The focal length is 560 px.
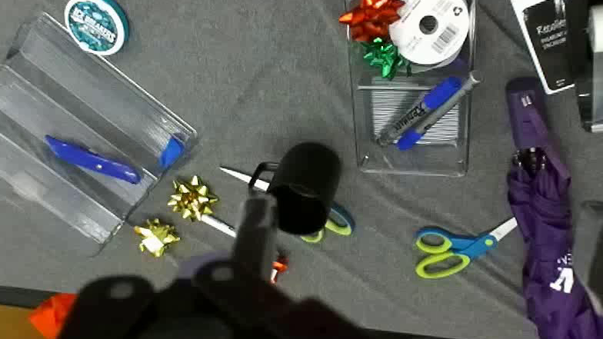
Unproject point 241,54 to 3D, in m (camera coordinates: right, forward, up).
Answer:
(-0.073, 0.698, 0.143)

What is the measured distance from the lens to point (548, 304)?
72.5 centimetres

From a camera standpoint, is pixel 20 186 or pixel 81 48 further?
pixel 20 186

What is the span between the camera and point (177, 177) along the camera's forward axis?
33.51 inches

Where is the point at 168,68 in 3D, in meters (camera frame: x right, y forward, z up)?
(-0.172, 0.738, 0.132)

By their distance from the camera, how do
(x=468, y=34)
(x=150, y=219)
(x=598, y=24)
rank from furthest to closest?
1. (x=150, y=219)
2. (x=468, y=34)
3. (x=598, y=24)

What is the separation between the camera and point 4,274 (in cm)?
111.6

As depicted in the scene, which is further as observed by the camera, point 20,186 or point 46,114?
point 20,186

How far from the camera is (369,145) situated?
0.726 metres

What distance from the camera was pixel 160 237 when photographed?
36.07 inches

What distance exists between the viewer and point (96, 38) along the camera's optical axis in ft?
2.374

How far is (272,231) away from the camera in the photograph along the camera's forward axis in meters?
0.141

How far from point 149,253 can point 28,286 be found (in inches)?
12.73

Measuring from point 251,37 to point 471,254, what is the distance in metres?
0.422

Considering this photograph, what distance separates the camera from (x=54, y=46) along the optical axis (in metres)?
0.762

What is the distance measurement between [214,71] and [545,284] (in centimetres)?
50.2

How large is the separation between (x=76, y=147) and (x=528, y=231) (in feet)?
2.113

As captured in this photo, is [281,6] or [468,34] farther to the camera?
[281,6]

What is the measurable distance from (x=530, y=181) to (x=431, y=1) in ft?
0.815

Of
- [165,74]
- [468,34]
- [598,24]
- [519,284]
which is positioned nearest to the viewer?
[598,24]

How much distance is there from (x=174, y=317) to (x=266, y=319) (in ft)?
0.084

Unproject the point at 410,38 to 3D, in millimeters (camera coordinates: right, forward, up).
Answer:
(115, 589, 138)

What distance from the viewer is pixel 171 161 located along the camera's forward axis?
82.3cm
